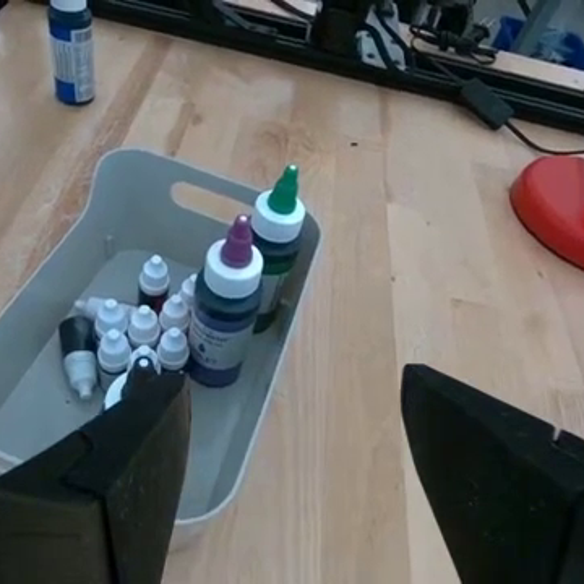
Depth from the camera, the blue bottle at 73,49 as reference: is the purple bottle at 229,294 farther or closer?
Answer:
Closer.
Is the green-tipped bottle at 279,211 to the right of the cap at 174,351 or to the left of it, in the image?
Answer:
Right.
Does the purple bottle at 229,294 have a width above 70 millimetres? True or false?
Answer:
False.
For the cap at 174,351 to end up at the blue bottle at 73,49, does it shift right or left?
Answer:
Left.
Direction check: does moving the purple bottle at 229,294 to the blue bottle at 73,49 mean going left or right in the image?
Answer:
Left.
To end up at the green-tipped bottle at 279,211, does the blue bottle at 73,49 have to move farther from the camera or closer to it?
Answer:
Closer.
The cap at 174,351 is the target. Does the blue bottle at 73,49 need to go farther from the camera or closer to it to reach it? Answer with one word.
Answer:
Closer.
